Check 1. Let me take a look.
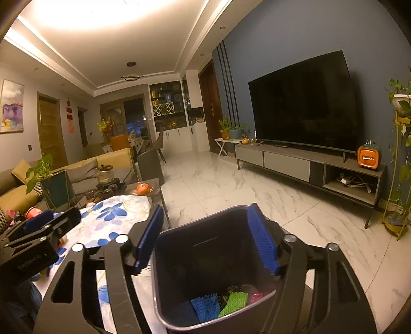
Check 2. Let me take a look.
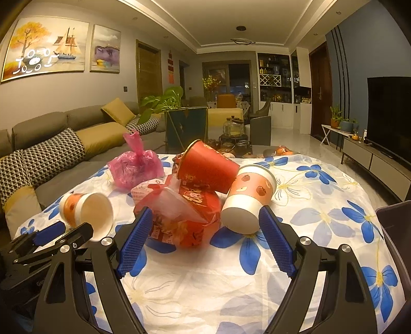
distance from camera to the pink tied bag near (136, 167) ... 0.29 m
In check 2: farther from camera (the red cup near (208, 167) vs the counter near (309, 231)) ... The red cup
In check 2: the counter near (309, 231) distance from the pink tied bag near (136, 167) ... 0.31 m
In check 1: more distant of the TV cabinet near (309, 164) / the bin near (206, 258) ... The TV cabinet
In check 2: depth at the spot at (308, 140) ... 2.89 m
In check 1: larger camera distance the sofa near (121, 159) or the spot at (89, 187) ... The sofa near (121, 159)
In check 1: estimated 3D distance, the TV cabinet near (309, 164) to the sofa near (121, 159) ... 2.15 m
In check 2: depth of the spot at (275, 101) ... 4.12 m
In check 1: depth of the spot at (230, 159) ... 3.05 m
